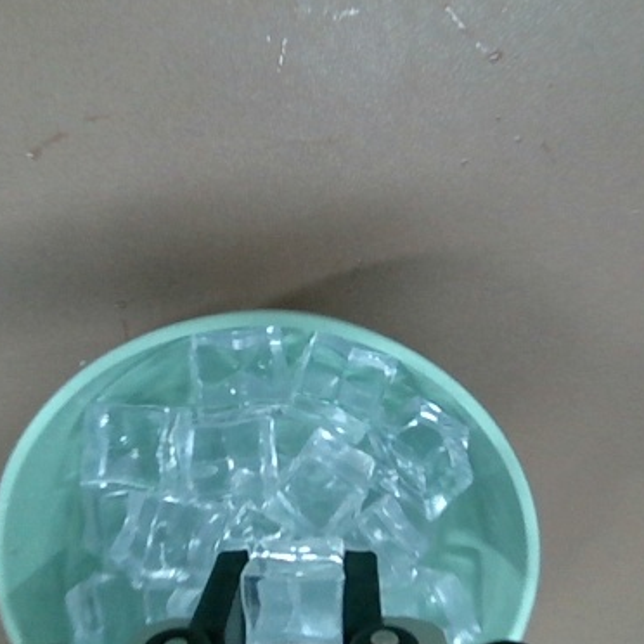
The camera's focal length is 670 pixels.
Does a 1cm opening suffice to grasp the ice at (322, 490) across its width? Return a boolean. False
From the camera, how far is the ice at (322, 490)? 17.5cm.
